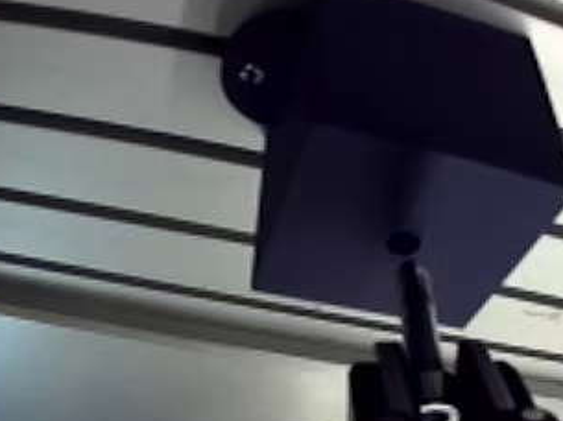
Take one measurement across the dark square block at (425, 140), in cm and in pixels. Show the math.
True size ~ 9.8 cm
Edge pixels: (383, 311), (456, 17)
Size in the image = sqrt((456 - 383)**2 + (311 - 17)**2) = 303 px
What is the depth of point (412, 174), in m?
0.179
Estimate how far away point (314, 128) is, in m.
0.167
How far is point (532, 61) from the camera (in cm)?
21.0
